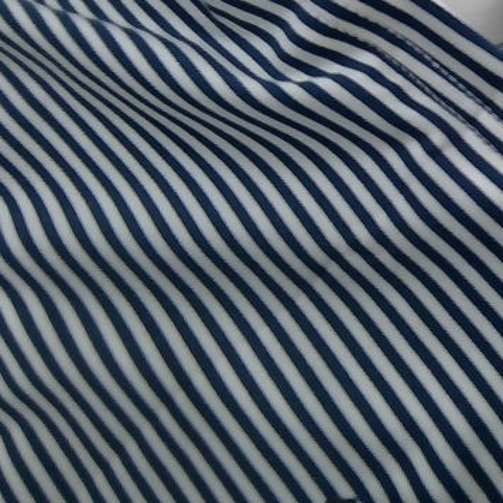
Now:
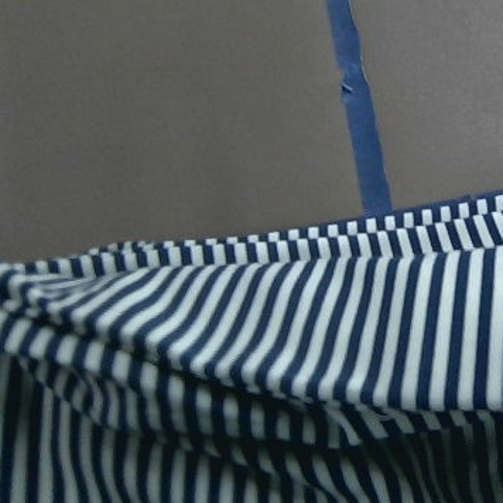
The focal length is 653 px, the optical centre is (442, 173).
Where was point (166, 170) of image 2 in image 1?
out of view
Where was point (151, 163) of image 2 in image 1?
out of view
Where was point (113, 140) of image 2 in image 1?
out of view
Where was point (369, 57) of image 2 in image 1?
out of view
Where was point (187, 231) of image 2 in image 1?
out of view
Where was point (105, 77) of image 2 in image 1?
out of view
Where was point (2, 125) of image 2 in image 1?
out of view
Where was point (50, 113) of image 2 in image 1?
out of view
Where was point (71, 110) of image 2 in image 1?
out of view
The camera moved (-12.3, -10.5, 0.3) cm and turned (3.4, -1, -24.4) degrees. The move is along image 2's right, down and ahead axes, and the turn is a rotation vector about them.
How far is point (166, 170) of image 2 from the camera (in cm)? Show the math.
Same point in image 1: out of view, so can't triangulate
Depth by eye ≈ 22.5 cm
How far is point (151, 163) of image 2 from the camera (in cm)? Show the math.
Same point in image 1: out of view, so can't triangulate
Depth by eye ≈ 22.6 cm
